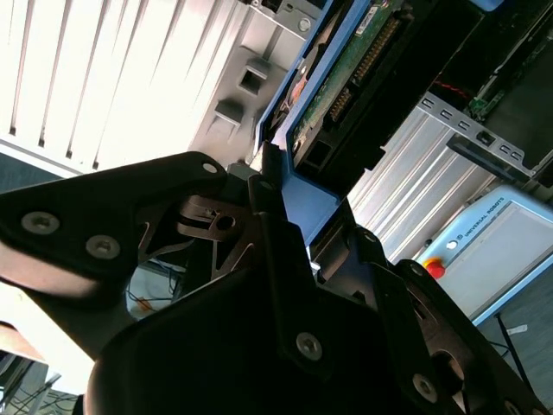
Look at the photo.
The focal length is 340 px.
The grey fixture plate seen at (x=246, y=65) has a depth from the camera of 41.0 centimetres.
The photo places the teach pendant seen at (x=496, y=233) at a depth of 55.7 centimetres.
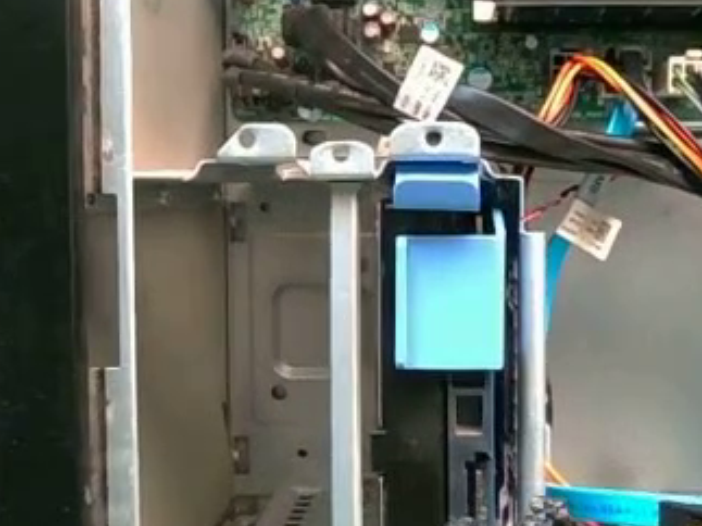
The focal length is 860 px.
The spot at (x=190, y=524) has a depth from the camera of 26.7 centimetres.
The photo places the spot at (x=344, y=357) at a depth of 17.3 centimetres.
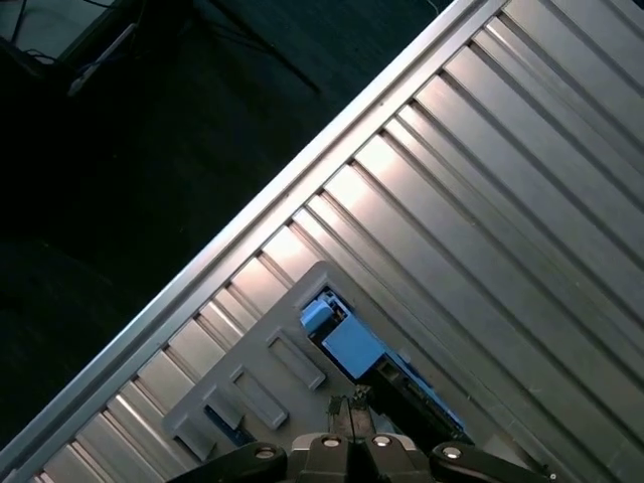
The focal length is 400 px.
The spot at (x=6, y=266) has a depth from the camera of 118.2 centimetres.
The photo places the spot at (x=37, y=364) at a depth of 116.8 centimetres.
